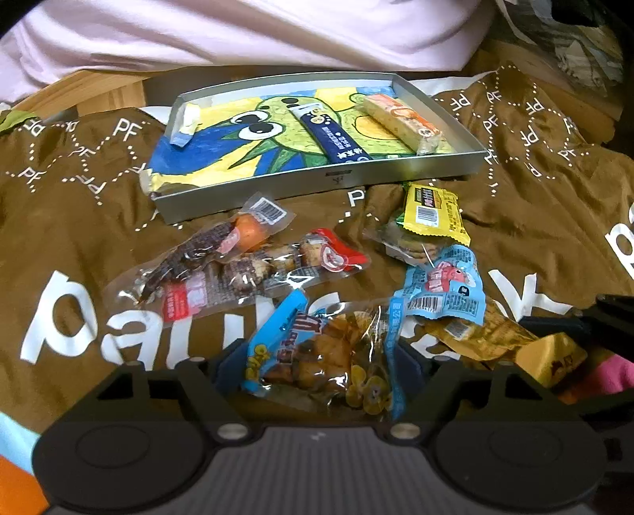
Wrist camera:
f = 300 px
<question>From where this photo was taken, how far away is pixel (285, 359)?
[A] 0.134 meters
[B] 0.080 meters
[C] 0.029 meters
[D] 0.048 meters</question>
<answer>A</answer>
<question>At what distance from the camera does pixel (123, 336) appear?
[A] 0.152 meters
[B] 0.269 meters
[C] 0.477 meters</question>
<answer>A</answer>
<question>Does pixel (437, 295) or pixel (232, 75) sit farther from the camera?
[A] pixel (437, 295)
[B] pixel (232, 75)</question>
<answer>B</answer>
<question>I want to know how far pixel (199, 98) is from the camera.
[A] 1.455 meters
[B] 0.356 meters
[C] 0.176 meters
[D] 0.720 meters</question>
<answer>B</answer>
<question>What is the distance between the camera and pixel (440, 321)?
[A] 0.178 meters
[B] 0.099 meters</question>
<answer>A</answer>
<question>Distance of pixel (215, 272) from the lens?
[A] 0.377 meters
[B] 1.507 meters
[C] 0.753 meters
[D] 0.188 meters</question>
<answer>D</answer>
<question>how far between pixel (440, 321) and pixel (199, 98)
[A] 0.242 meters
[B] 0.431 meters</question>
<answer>B</answer>
